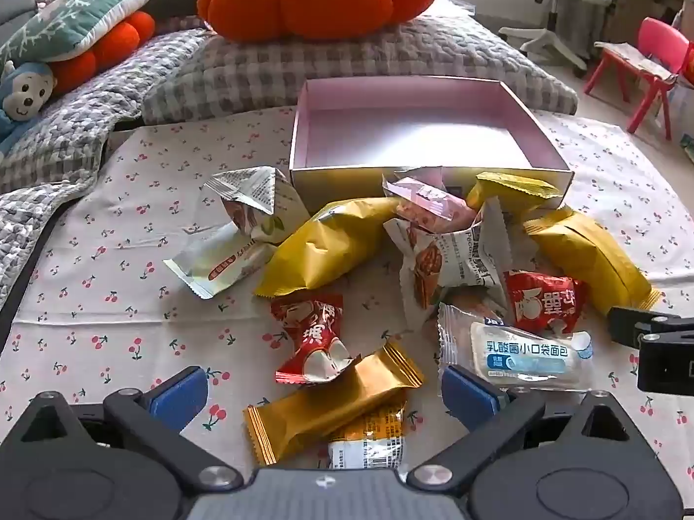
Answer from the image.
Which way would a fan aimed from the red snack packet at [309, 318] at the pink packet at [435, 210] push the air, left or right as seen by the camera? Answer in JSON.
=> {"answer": "right"}
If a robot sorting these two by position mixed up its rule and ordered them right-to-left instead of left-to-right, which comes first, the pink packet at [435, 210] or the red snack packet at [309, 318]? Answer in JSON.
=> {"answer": "the pink packet"}
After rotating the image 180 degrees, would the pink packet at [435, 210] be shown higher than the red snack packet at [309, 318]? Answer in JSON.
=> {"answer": "no"}
